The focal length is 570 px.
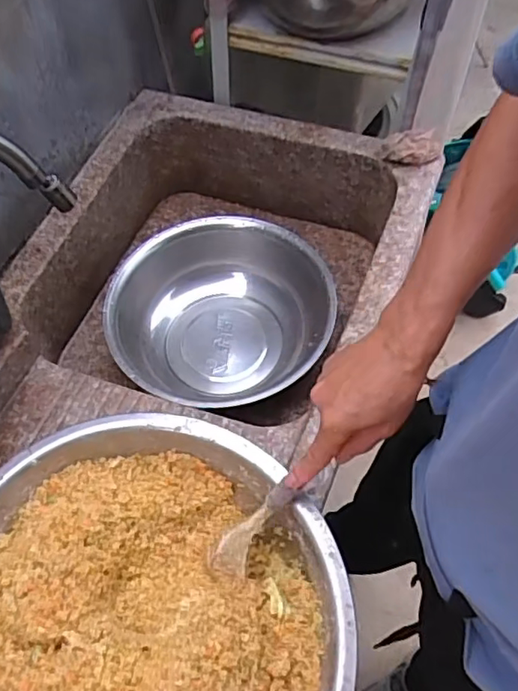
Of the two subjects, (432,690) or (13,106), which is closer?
(13,106)

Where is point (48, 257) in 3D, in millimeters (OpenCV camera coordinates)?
(-312, -129, 824)

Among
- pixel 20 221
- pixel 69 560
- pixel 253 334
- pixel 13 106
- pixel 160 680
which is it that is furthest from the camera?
pixel 253 334

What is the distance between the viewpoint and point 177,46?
1.039m

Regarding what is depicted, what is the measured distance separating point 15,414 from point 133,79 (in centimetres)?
60.8

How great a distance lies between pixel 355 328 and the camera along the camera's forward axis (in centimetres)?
76.6

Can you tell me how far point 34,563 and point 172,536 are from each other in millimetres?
141

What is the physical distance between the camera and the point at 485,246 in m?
0.422

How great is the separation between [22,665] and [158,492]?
0.196 metres

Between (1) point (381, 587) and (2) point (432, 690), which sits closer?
(2) point (432, 690)

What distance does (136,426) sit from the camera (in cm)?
58.1

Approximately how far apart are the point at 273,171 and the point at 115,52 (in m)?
0.321

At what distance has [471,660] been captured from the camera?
44.4 centimetres

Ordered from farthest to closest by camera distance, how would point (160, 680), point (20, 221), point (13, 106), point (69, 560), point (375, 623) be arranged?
point (375, 623), point (20, 221), point (13, 106), point (69, 560), point (160, 680)

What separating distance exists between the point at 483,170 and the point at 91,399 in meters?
0.548

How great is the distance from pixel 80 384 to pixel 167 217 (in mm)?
443

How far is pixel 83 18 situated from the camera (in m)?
0.818

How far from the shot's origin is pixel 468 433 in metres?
0.398

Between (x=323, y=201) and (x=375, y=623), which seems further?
(x=375, y=623)

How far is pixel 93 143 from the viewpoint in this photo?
3.071ft

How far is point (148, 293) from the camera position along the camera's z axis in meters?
0.922

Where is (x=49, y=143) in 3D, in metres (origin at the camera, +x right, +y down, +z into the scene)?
(-0.311, -0.297, 0.831)

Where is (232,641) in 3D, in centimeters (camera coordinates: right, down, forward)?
(-2.3, 24.7, 47.2)
